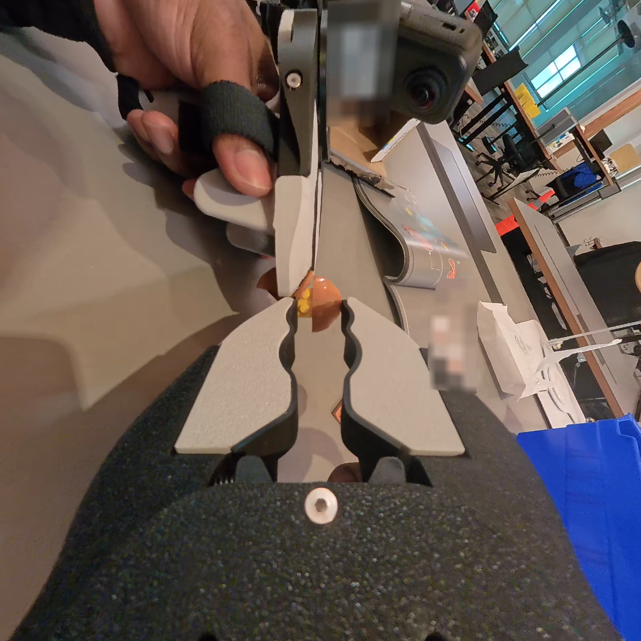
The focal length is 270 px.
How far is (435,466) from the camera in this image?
60mm

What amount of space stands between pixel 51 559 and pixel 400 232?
0.984 ft

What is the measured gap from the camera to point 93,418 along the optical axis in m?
0.12

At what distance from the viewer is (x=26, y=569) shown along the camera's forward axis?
0.10 meters

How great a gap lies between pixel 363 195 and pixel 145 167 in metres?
0.21

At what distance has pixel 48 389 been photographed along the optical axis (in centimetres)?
11.4

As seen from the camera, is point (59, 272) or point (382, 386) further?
point (59, 272)

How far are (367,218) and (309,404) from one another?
219 mm

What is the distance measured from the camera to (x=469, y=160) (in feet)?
13.24

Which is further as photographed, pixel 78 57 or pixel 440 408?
pixel 78 57

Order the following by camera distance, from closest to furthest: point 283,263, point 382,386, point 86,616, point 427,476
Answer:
1. point 86,616
2. point 427,476
3. point 382,386
4. point 283,263

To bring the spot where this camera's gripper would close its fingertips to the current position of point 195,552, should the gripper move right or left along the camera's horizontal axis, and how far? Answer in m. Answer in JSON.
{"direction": "left", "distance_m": 0.020}

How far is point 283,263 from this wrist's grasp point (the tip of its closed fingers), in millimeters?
29

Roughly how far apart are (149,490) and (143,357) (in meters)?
0.10

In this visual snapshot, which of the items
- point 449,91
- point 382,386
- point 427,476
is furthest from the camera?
point 449,91

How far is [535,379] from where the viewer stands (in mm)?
347

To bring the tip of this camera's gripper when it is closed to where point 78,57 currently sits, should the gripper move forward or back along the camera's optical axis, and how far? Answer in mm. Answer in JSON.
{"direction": "forward", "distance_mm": 29}

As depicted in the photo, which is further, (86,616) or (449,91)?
(449,91)

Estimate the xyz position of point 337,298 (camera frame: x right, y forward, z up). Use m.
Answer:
(0.009, 0.145, 0.012)

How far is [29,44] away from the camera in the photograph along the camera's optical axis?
158mm

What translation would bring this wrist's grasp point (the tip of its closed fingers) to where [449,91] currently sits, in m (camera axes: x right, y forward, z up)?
(0.074, 0.010, 0.121)

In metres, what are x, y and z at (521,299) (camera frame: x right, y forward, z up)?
(0.384, 0.515, 0.039)

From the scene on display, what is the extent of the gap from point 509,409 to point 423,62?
366 millimetres

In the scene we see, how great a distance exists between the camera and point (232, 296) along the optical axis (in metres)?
0.18

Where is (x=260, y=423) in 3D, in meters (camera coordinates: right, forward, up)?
(-0.015, 0.068, -0.026)

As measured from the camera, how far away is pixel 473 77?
2.39m

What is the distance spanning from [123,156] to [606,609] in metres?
0.41
